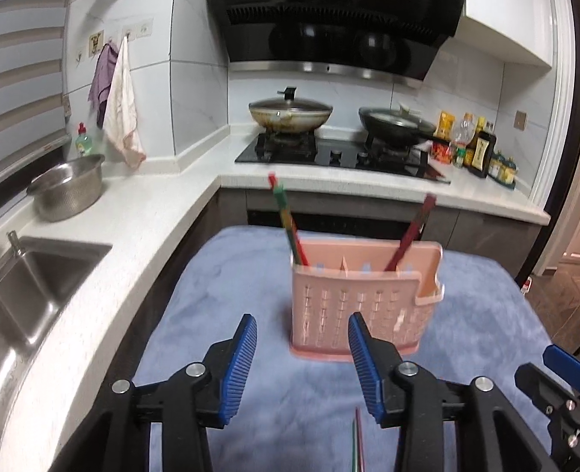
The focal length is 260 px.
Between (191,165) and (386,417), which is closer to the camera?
(386,417)

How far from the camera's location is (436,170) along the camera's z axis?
2.916ft

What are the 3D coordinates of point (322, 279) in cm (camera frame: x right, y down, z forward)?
(3.2, 4.3, 25.7)

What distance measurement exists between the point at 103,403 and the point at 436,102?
1.474m

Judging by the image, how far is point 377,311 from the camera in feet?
0.893

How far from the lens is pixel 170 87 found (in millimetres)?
612

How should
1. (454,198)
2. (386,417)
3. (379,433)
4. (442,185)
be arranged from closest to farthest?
(386,417) → (379,433) → (454,198) → (442,185)

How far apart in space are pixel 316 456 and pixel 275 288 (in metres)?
0.275

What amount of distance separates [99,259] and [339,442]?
48.6 centimetres

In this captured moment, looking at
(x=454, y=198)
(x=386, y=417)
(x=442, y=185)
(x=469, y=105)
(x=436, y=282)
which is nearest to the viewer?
(x=386, y=417)

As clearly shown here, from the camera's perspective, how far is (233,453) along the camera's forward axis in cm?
20.5

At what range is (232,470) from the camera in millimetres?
186

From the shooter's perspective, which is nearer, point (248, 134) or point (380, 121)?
point (380, 121)

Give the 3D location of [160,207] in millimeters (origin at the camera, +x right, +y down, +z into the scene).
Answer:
(-308, -71, 570)

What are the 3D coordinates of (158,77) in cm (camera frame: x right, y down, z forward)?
(-38.4, -46.1, 59.1)

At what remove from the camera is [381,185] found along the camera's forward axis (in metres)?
0.733

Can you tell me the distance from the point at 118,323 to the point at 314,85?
1199 millimetres

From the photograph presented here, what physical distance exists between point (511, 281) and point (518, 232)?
1.797 ft

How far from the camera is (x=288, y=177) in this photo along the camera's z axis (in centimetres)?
74.3

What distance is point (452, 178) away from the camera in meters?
0.878

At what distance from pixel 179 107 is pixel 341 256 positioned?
2.310ft

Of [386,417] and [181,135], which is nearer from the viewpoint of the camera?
[386,417]

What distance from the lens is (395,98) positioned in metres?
1.080
